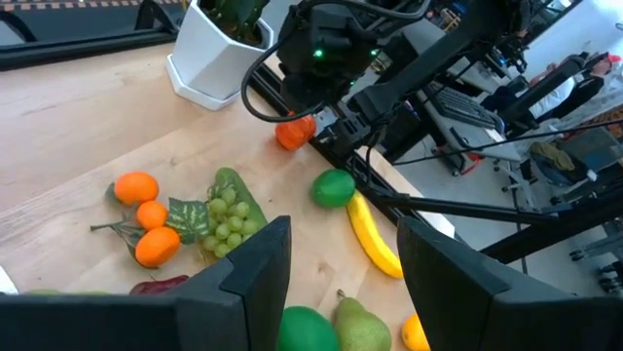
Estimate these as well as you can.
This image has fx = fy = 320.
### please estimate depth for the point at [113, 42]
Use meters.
It's roughly 0.472 m from the lens.

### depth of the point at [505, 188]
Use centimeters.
Roughly 386.2 cm from the viewpoint.

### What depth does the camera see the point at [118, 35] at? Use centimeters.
The camera is 48.5 cm from the point at [118, 35].

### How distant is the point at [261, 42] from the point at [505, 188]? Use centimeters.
Best guess: 417.6 cm.

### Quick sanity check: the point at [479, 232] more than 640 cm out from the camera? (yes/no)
no

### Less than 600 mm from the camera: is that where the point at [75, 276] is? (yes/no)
yes

